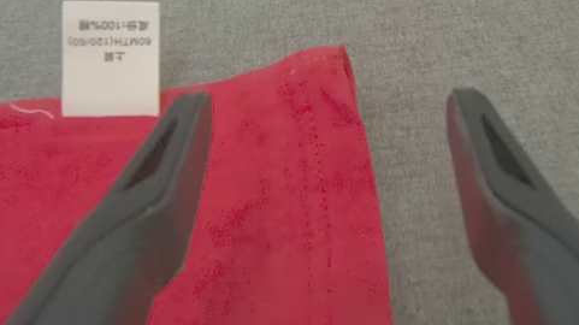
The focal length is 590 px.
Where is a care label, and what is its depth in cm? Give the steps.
Position in the image: (108, 25)
Opposite edges: (110, 1), (110, 116)
Apparent size = 116 − 1 = 115 px
Real size ≈ 3.2 cm
Depth = focal length × real size ÷ apparent size = 590 × 3.2 ÷ 115 = 16.4 cm
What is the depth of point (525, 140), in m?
0.158
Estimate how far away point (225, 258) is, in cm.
13.6
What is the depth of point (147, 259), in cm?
8.0
